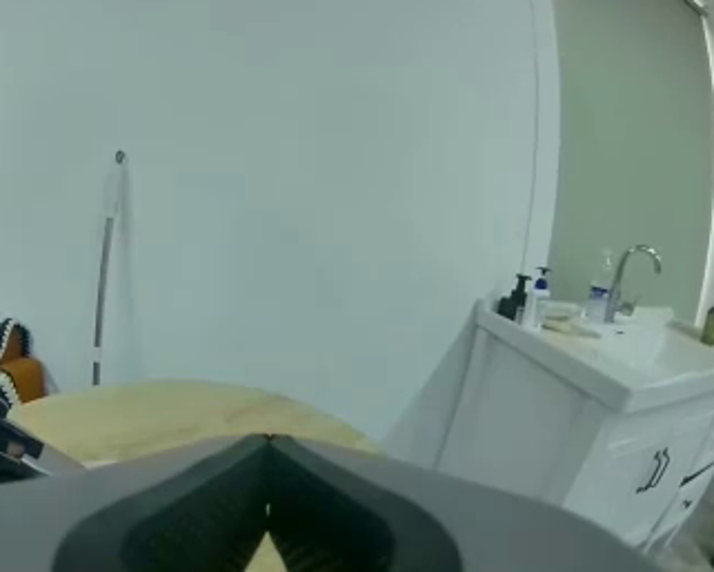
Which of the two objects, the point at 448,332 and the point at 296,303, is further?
the point at 448,332

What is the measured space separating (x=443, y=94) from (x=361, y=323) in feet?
2.05

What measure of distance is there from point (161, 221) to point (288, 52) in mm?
516

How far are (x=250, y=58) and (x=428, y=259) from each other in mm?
664

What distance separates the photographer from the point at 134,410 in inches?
15.44

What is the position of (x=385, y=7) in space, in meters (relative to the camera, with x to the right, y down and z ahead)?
(0.105, -0.699, 0.717)

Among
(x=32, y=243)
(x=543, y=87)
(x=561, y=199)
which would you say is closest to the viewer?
(x=32, y=243)

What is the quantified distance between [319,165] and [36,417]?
73.7cm

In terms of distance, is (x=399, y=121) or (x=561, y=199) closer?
(x=399, y=121)

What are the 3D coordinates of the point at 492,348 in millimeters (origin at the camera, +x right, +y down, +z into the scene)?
(354, 160, 870)

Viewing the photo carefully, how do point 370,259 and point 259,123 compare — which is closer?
point 259,123

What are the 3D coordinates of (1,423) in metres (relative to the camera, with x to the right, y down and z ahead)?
(-0.272, 0.116, 0.162)

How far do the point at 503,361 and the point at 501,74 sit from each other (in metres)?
0.75

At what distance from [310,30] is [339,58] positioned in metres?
0.10

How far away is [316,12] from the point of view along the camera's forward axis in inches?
26.92

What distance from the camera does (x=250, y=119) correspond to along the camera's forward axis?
70.7 cm

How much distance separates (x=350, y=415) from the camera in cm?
92.9

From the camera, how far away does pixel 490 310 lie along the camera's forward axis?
90.7 cm

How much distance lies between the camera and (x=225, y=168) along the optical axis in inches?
28.28

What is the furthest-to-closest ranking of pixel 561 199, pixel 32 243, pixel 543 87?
pixel 561 199
pixel 543 87
pixel 32 243

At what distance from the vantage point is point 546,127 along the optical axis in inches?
34.65

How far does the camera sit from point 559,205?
1.05 metres

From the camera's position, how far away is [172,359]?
0.78 metres
